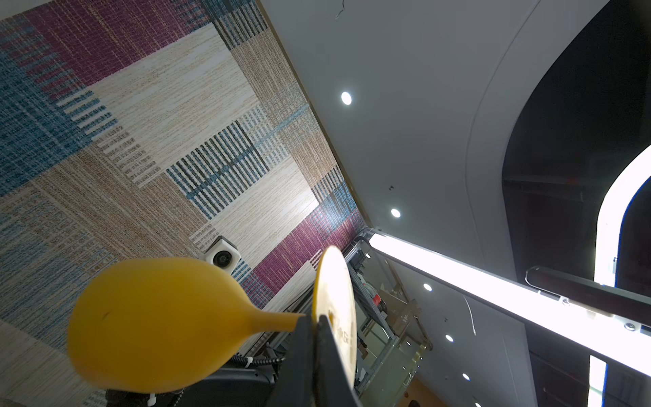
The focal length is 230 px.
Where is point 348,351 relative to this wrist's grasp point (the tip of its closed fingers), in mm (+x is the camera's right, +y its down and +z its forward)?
(19, 24, 24)

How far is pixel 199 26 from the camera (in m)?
0.549

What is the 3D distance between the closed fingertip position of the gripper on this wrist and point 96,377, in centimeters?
10.8

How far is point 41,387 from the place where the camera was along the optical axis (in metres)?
0.500

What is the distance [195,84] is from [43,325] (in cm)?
59.6

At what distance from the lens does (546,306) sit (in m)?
0.479

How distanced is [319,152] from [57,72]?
2.038 ft

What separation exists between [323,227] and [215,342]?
0.730 metres

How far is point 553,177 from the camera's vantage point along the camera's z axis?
1.536m

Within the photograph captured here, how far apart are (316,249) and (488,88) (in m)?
1.339

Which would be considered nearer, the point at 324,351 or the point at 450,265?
the point at 324,351

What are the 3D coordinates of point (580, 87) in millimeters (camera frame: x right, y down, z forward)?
(1378, -523, 1170)

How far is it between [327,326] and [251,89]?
2.142ft

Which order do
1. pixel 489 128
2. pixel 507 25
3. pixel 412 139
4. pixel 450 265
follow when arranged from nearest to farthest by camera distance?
pixel 450 265 < pixel 507 25 < pixel 489 128 < pixel 412 139

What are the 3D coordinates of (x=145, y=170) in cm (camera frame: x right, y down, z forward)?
(-39.1, -5.7, 53.6)

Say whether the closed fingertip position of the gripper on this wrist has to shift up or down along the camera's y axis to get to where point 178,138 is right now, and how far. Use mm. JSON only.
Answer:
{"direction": "up", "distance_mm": 184}

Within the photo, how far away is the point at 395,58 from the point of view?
63.02 inches

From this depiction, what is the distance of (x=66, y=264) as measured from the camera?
1.612 ft

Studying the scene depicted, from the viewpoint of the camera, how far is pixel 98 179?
1.629ft

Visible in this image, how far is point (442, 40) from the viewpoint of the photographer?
132.0 cm

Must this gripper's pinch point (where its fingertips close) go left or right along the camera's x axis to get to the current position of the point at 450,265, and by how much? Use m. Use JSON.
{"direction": "right", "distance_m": 0.394}

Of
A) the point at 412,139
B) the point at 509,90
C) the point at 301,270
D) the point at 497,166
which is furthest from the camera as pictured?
the point at 412,139

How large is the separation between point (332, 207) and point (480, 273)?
0.469 m

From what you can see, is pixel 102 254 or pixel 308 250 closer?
pixel 102 254

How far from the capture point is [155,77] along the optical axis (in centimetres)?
51.9

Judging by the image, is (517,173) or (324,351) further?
(517,173)

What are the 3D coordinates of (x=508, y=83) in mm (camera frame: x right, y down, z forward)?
(1061, -569, 1228)
